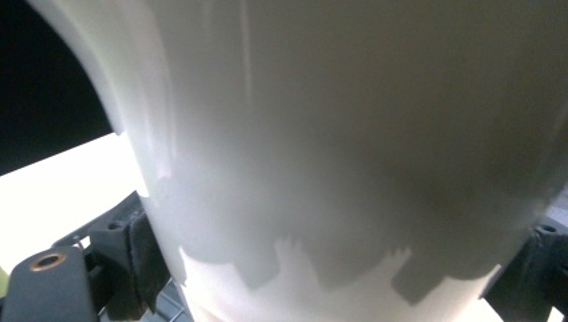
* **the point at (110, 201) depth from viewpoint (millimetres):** 383
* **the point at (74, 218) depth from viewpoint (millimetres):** 356
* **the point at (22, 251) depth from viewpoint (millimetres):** 312
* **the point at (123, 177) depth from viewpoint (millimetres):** 430
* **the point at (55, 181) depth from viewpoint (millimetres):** 415
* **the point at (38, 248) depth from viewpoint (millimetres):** 315
